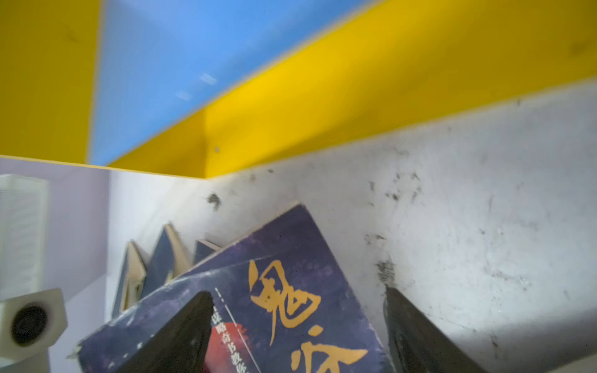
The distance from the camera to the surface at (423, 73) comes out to 16.5 cm.
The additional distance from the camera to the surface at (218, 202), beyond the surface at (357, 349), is 20.5 cm.
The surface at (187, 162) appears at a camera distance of 30.4 cm.
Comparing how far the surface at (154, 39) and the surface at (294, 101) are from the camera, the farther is the surface at (294, 101).
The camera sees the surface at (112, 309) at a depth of 51.7 cm.
